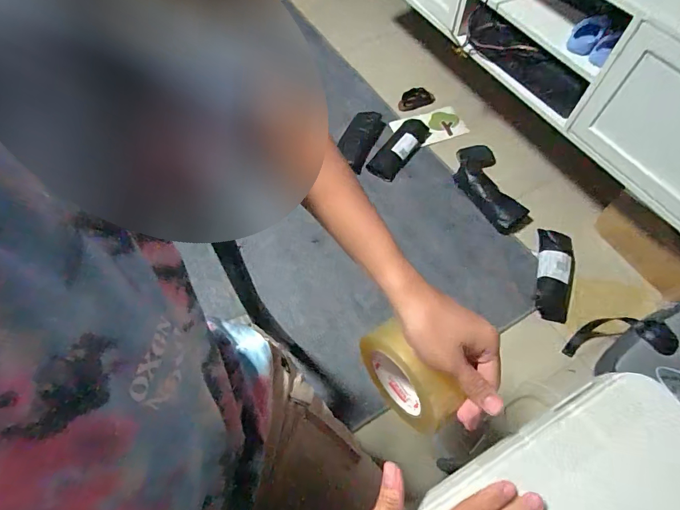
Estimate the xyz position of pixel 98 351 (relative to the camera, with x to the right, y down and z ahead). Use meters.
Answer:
(-0.132, 0.053, 0.213)

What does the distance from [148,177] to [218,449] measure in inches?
10.58

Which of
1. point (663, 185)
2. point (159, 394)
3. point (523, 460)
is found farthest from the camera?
point (663, 185)

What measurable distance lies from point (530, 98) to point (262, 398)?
116.2cm

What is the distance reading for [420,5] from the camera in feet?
4.590

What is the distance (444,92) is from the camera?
5.144 feet

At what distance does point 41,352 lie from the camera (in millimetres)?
188

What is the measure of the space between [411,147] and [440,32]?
1.355ft

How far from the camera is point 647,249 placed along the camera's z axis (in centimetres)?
119.6

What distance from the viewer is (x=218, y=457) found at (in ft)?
1.187

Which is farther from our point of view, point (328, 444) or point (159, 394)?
point (328, 444)

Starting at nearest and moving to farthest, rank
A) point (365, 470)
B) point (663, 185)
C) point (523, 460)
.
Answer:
point (523, 460) < point (365, 470) < point (663, 185)

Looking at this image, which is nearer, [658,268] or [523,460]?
[523,460]

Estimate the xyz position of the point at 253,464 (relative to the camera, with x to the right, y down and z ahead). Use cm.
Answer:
(-9.7, 23.4, 43.7)

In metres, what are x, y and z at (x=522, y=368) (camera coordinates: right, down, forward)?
(0.522, 0.326, 1.121)

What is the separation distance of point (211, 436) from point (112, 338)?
165 millimetres

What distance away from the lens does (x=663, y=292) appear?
1150mm

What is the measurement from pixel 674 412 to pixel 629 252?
109.4 cm

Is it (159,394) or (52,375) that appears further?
(159,394)

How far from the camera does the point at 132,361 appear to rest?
234 mm

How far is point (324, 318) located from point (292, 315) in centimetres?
9.3

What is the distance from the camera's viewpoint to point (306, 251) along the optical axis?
47.53 inches

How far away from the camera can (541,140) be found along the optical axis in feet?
4.508
